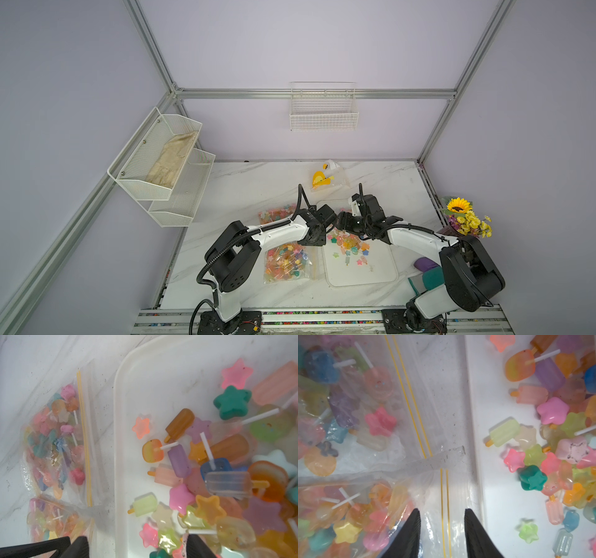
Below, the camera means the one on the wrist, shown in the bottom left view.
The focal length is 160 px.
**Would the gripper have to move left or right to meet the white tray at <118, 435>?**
Left.

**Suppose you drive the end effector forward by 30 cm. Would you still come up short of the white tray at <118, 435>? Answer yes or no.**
No.

